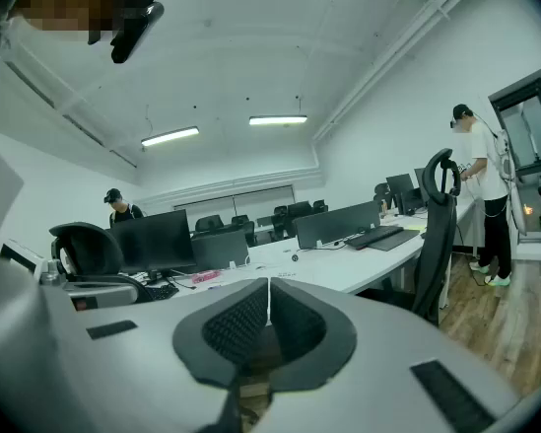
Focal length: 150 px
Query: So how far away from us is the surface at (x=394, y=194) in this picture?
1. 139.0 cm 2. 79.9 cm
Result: 1. 139.0 cm
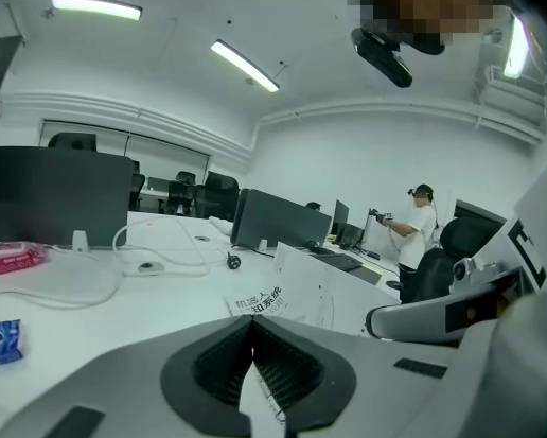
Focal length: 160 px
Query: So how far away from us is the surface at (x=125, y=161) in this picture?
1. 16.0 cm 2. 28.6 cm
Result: 2. 28.6 cm
